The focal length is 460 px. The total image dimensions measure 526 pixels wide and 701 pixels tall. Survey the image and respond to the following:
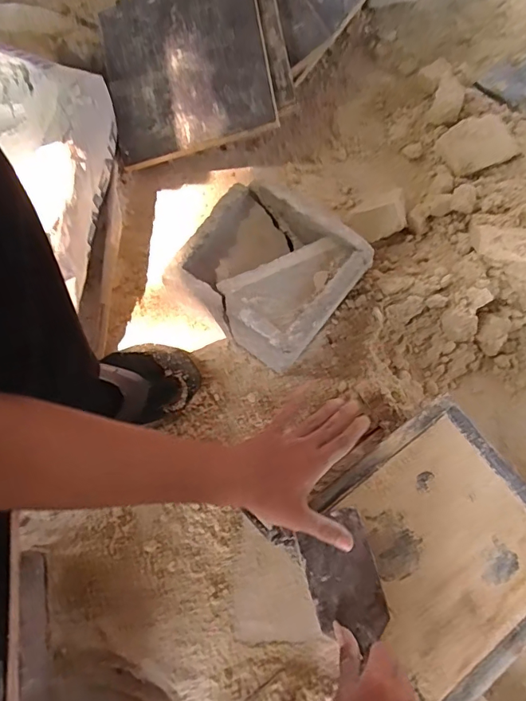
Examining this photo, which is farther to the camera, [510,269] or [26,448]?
[510,269]

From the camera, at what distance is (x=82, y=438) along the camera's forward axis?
0.30 metres

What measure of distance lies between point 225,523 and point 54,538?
0.727 ft

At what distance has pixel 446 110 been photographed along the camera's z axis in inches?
28.92

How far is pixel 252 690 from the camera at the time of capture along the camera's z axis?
55.2 centimetres

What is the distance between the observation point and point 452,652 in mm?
457

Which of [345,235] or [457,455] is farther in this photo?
[345,235]

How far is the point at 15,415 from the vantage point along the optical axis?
10.48 inches

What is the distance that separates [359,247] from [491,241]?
17.5cm

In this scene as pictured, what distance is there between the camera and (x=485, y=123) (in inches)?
27.17

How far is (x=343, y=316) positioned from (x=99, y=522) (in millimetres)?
430

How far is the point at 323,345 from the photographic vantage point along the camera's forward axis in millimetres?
655

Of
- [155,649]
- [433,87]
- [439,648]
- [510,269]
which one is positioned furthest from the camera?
[433,87]

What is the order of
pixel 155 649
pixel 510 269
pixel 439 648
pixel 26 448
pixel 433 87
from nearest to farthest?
pixel 26 448 → pixel 439 648 → pixel 155 649 → pixel 510 269 → pixel 433 87

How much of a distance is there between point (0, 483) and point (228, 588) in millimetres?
405

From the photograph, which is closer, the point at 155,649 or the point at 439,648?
the point at 439,648

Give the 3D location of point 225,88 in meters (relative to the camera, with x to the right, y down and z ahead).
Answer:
(-0.054, -0.385, 0.676)

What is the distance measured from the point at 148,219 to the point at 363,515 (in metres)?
0.53

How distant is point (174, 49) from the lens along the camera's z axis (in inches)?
27.08

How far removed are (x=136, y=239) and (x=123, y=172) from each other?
0.360ft

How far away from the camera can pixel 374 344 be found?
63.6 centimetres

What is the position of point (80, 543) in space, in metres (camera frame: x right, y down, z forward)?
(-0.234, 0.249, 0.593)

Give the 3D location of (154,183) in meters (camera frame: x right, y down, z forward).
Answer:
(-0.174, -0.267, 0.737)
